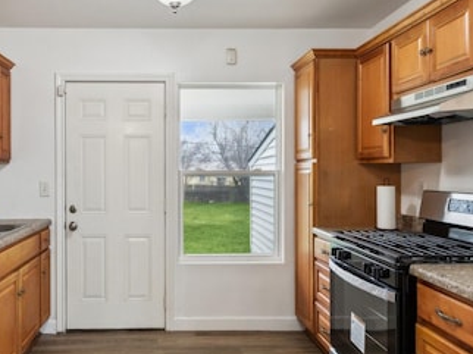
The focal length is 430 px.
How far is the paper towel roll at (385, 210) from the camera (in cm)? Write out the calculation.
Edges: (385, 184), (386, 230)
Actual size ≈ 31.1 cm
Size in the image = √((386 − 385)² + (230 − 184)²) = 46 px
Depth = focal length × actual size ÷ size in the image = 430 × 31.1 ÷ 46 = 290.7 cm
